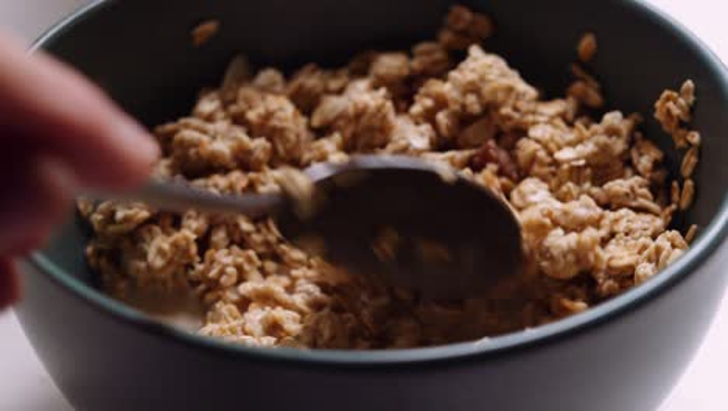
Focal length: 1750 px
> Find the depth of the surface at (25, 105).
27.8 cm
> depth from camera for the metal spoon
39.8 cm
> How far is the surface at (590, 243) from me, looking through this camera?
39.6 cm
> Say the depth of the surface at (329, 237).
39.5 cm
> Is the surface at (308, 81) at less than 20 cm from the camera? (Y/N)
N
